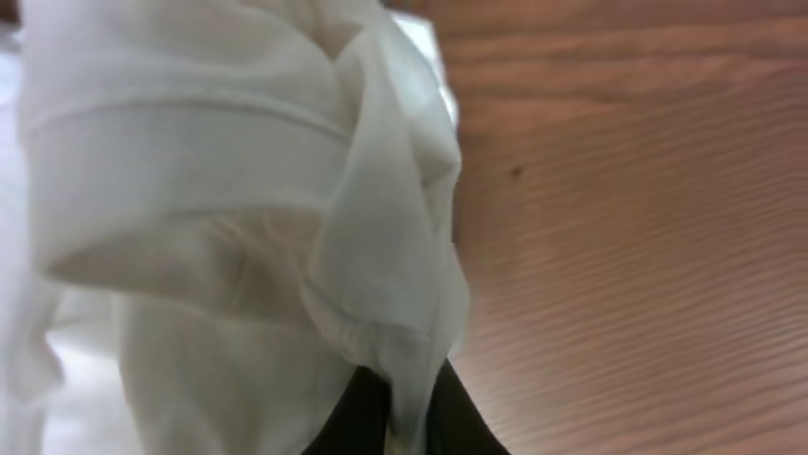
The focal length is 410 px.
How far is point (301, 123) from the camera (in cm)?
16.2
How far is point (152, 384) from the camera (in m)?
0.152
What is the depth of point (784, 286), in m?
0.202
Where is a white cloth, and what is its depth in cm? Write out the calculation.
Position in the image: (227, 190)
Edge pixels: (32, 227), (451, 227)
Size in pixels = 451 - 32 = 419 px
Actual size: about 15.9 cm
Depth = focal length * actual size / size in pixels = 410 * 15.9 / 419 = 15.6 cm
